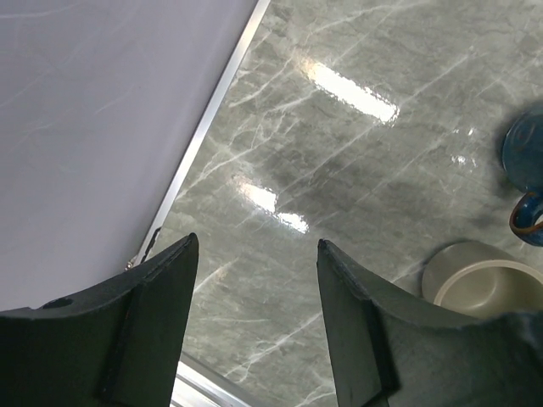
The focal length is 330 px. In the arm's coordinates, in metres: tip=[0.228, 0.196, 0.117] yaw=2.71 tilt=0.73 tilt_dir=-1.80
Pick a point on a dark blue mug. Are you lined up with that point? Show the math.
Dark blue mug: at (523, 143)
Where the gripper would land if it went straight down: (288, 206)
Gap right in the picture ≈ 0.142 m
Gap up in the picture ≈ 0.048 m
Picture right, in the arm's axes = (cos(yaw), sin(yaw)) = (cos(2.71), sin(2.71)) = (-0.908, 0.418)
Picture up, in the arm's axes = (-sin(yaw), cos(yaw)) = (-0.418, -0.908)
Move = gap right × picture right + gap up × picture up = 0.142 × (-0.908, 0.418) + 0.048 × (-0.418, -0.908) = (-0.149, 0.016) m
Goal = tip + move = (0.228, 0.196) + (-0.149, 0.016) = (0.079, 0.212) m
Distance to move = √((-0.149)² + 0.016²) = 0.150 m
Lined up (within 0.02 m)? 0.150 ≥ 0.02, so no
